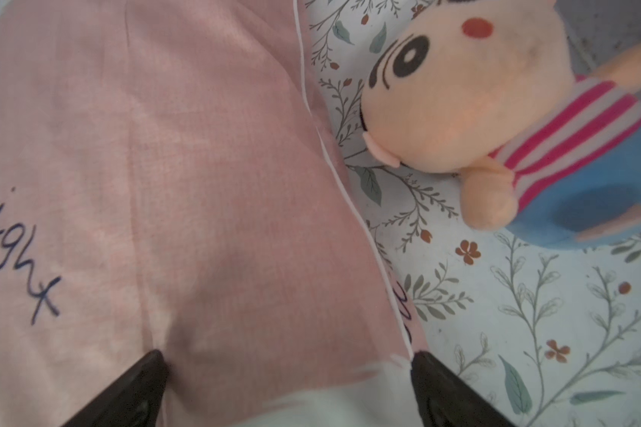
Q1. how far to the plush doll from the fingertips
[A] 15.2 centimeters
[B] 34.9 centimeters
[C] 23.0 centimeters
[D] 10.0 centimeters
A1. [A] 15.2 centimeters

